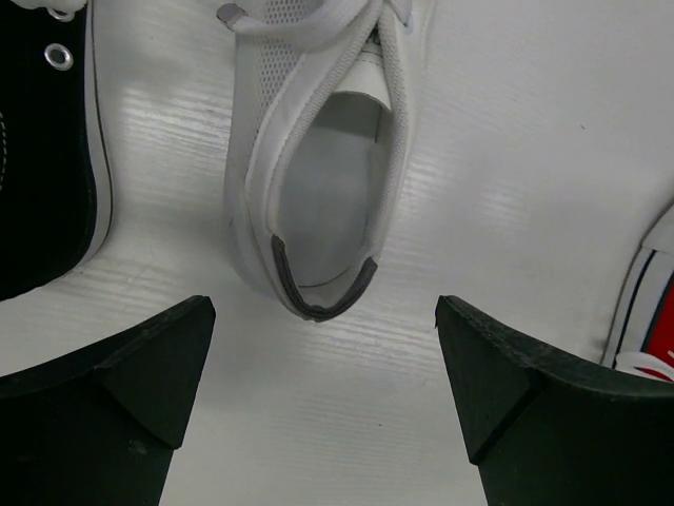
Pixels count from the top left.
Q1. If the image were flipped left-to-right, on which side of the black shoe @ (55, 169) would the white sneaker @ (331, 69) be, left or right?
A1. left

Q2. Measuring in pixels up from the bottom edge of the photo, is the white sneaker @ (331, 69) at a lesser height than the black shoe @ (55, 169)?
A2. no

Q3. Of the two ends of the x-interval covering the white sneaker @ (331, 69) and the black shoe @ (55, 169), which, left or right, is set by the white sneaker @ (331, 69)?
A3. right

